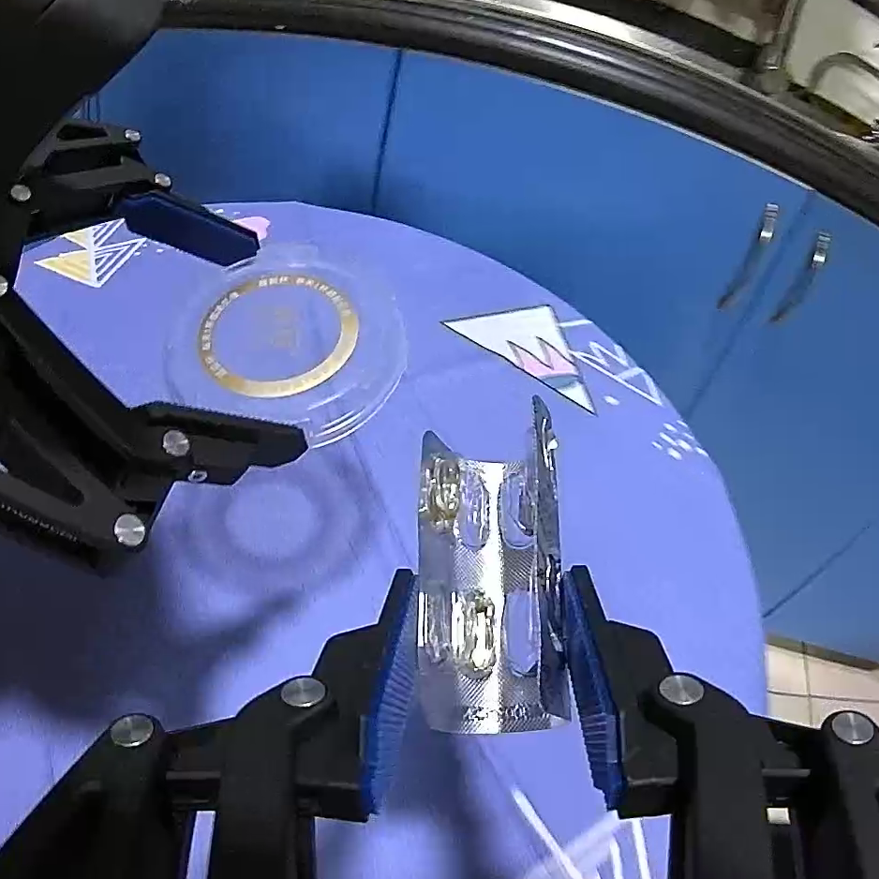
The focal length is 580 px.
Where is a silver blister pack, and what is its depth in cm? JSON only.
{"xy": [493, 669], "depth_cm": 12.6}
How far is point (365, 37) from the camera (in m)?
0.392
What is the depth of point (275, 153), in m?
0.477
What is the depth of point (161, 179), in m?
0.166
